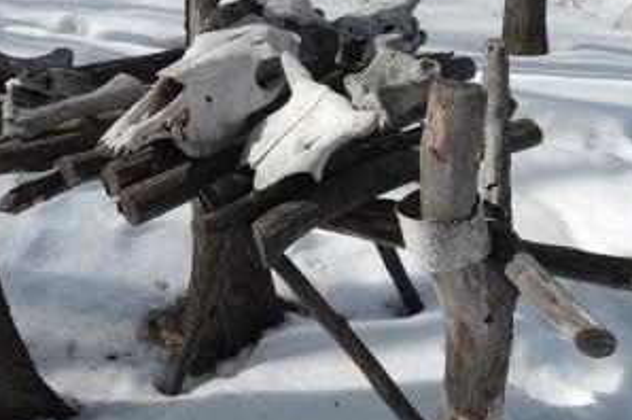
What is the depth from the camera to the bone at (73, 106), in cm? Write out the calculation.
Opposite edges: (2, 105), (140, 97)
Actual size across the view ≈ 37.0 cm
Size in pixels = sqrt((140 - 2)^2 + (105 - 97)^2) = 138 px
Focal length ≈ 800 px
Depth = focal length * actual size / size in pixels = 800 * 37.0 / 138 = 214.5 cm
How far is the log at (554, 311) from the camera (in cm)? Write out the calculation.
Opposite edges: (510, 259), (609, 356)
Actual size across the view ≈ 23.5 cm
Size in pixels = sqrt((609 - 510)^2 + (356 - 259)^2) = 139 px
Depth = focal length * actual size / size in pixels = 800 * 23.5 / 139 = 135.3 cm
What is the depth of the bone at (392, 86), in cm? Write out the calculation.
Opposite edges: (349, 74), (418, 116)
Actual size across the view ≈ 19.4 cm
Size in pixels = sqrt((418 - 349)^2 + (116 - 74)^2) = 81 px
Depth = focal length * actual size / size in pixels = 800 * 19.4 / 81 = 191.6 cm
